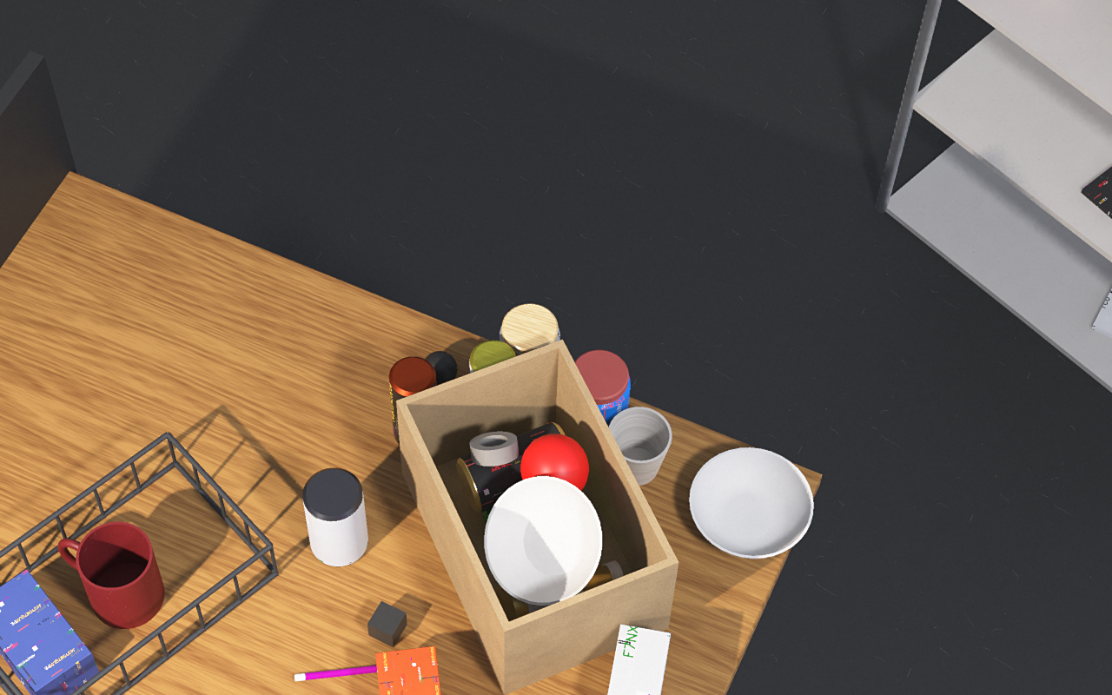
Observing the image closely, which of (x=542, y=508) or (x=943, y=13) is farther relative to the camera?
(x=943, y=13)

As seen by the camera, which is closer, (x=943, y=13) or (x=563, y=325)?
(x=563, y=325)

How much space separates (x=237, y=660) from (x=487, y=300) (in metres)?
1.15

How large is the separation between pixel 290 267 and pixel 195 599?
49.4 centimetres

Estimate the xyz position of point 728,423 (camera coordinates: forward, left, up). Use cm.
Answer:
(336.9, -26.4, -11.6)

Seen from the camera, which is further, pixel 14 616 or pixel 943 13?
pixel 943 13

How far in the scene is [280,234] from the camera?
3.53 metres

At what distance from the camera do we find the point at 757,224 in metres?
3.56

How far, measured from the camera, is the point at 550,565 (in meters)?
2.39

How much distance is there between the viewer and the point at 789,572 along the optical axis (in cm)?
324.0

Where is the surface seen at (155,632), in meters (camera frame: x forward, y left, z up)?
(2.363, 0.430, -0.306)

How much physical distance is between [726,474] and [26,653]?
809 millimetres

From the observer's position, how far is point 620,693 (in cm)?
234.0

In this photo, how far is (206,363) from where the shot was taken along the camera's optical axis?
2.63 meters

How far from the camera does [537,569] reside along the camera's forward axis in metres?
2.39

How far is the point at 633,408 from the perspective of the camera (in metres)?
2.52

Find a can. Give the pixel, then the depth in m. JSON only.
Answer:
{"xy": [335, 516], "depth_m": 2.390}

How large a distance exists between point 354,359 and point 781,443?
0.94 metres
